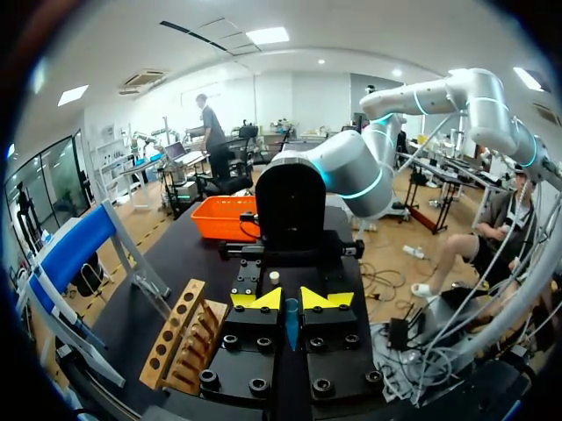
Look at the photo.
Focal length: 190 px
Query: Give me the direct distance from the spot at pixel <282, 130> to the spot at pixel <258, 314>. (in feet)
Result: Around 13.5 ft.
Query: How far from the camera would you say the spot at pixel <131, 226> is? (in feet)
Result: Somewhere near 6.8 ft.
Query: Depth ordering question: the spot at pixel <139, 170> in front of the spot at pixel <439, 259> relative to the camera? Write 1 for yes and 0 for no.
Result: 0
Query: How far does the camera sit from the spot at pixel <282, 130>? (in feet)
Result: Looks like 12.1 ft.
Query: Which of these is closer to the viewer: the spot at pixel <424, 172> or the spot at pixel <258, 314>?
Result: The spot at pixel <258, 314>, by the look of it.
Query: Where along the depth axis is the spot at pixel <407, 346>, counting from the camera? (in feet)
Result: The camera is 2.3 ft from the spot at pixel <407, 346>.
